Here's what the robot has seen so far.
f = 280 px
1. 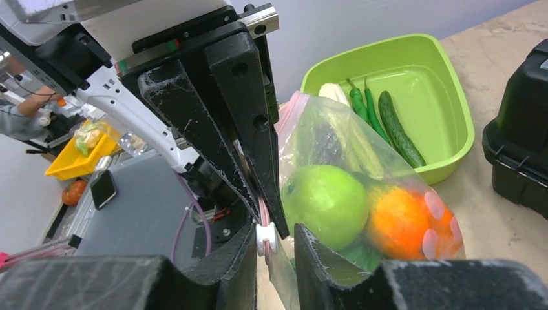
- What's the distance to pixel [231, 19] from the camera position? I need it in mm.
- roughly 128 mm
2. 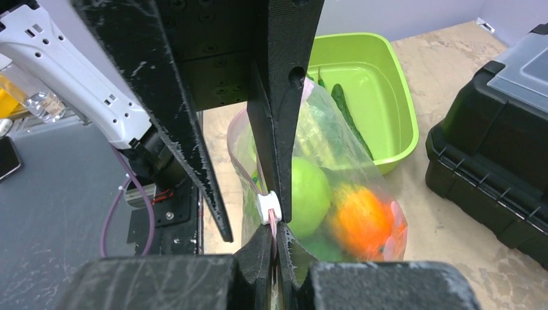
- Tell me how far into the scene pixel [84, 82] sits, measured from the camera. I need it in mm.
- roughly 369 mm
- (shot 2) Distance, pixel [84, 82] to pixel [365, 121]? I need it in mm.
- roughly 474 mm
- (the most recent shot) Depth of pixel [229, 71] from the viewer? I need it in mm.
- roughly 138 mm
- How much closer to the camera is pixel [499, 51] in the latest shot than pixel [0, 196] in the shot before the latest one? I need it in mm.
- 1455 mm
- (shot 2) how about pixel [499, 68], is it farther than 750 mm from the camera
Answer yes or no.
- no
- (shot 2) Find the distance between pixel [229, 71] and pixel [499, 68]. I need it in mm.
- roughly 320 mm
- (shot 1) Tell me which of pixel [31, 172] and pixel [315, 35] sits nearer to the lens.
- pixel [315, 35]
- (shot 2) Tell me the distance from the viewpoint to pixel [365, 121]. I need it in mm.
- roughly 562 mm
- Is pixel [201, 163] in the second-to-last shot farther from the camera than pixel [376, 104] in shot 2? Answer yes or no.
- no
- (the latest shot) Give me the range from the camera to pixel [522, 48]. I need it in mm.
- roughly 316 mm
